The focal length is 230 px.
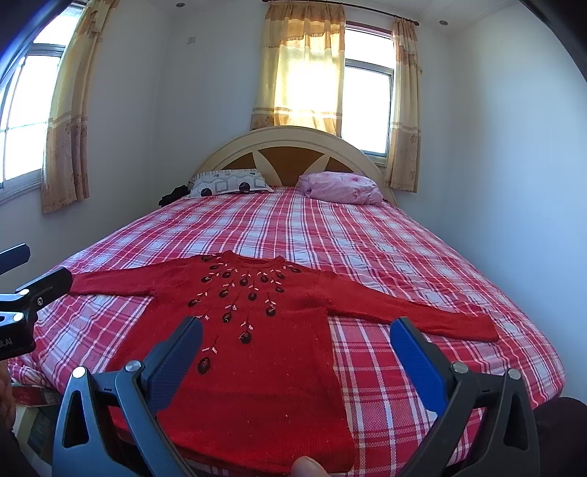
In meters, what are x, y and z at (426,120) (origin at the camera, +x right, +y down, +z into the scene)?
(1.262, -1.271, 1.628)

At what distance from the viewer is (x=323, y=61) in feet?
4.844

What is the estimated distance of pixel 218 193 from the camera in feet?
4.817

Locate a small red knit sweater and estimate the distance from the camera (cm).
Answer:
(257, 352), 32.4 cm

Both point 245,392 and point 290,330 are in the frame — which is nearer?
point 245,392

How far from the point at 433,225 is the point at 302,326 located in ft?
7.248

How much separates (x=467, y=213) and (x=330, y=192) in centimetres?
130.8

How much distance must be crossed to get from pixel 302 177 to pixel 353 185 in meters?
0.419

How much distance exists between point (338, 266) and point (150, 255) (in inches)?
22.96

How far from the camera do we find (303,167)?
6.102ft

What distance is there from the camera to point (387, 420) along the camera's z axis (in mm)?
221

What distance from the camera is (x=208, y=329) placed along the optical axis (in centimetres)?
36.4

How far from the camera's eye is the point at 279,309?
42.9 centimetres

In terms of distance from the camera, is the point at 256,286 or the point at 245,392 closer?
the point at 245,392

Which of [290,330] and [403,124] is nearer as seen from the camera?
[290,330]

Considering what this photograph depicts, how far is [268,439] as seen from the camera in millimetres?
195

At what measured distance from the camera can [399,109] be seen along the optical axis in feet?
5.085

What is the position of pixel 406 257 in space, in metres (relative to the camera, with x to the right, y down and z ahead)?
(0.389, 0.018, 0.726)
